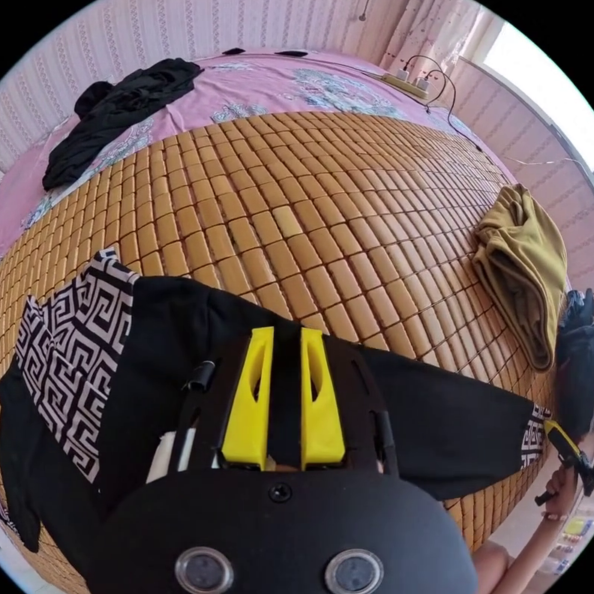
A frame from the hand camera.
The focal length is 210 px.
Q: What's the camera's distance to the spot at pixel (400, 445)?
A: 0.139 m
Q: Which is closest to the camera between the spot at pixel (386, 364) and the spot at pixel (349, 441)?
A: The spot at pixel (349, 441)
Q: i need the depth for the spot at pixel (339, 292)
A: 0.188 m
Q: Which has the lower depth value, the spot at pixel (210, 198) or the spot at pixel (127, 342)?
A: The spot at pixel (127, 342)
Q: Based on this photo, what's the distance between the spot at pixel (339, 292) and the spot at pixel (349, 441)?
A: 0.141 m
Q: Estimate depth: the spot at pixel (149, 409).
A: 0.124 m
